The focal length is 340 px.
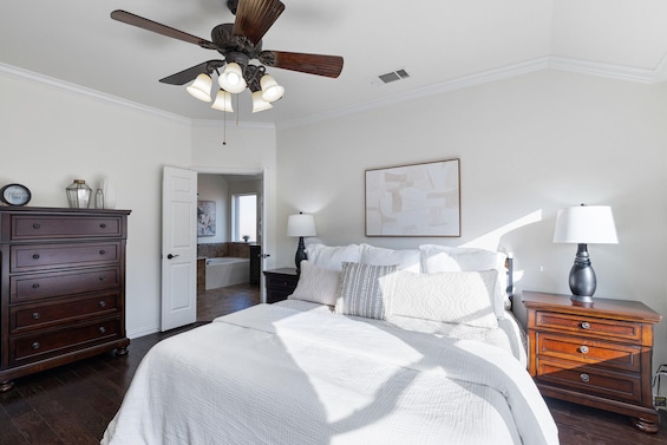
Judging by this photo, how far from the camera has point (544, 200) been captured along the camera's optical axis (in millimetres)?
2883

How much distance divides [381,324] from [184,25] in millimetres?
2488

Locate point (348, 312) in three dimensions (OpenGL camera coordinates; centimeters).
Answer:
(11, -67, -253)

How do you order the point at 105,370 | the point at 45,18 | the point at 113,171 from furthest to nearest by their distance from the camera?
the point at 113,171 > the point at 105,370 > the point at 45,18

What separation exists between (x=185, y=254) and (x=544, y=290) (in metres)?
3.92

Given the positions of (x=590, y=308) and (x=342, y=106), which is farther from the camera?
(x=342, y=106)

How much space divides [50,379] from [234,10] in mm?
3279

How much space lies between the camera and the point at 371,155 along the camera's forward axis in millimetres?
3798

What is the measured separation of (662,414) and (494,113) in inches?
100

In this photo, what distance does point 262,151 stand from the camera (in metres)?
4.54

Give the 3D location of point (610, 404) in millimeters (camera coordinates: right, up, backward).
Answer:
(1783, -1173, -2246)

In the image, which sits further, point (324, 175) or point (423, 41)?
point (324, 175)

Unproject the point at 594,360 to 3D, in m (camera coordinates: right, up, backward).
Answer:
(1.73, -0.92, -2.31)

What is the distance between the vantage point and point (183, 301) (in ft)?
14.0

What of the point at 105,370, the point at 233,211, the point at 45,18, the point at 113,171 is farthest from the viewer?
the point at 233,211

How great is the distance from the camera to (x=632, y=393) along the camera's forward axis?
2219 millimetres

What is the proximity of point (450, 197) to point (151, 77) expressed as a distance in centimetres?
305

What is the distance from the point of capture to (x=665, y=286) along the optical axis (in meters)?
2.50

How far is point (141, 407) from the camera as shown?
1.72m

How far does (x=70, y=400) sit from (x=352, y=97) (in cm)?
366

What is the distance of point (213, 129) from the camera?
4.41 meters

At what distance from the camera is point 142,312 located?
3.88 metres

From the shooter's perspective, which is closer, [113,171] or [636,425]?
[636,425]
